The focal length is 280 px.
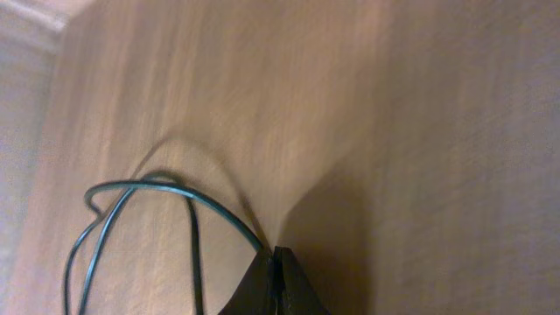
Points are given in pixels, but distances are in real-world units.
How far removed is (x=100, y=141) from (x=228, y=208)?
15.4cm

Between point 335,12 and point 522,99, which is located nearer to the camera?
point 522,99

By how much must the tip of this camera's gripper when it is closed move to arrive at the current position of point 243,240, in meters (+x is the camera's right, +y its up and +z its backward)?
(-0.013, 0.002, -0.018)

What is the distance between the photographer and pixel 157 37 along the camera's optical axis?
0.185 meters

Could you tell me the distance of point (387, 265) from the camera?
8.0cm

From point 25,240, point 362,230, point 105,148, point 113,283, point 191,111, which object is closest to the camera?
point 362,230

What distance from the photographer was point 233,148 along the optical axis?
4.93 inches

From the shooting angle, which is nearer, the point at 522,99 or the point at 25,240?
the point at 522,99

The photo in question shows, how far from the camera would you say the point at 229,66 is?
0.444 ft

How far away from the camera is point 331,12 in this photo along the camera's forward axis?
4.13 inches

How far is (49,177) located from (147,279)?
213 millimetres

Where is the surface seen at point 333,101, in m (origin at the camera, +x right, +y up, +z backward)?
(0.020, 0.019, -0.099)

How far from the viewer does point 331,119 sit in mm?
98

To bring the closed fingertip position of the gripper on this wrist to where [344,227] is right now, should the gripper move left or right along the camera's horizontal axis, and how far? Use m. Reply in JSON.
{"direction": "right", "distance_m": 0.021}

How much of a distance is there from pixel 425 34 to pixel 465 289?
0.070 meters

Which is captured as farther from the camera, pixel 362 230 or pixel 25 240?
pixel 25 240

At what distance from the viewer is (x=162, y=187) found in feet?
0.483

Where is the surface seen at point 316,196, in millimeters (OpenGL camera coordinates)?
(13, -14, -97)

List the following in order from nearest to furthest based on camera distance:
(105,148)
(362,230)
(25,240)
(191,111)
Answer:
(362,230), (191,111), (105,148), (25,240)

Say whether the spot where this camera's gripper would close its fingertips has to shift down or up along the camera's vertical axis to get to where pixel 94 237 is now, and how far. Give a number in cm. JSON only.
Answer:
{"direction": "down", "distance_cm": 2.2}

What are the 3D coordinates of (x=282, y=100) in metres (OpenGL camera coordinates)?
(0.002, 0.022, -0.112)

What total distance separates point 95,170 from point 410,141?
0.219m

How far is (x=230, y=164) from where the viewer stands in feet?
0.408

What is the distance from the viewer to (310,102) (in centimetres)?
10.4

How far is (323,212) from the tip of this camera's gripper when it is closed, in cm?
2.3

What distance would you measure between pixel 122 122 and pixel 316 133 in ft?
0.515
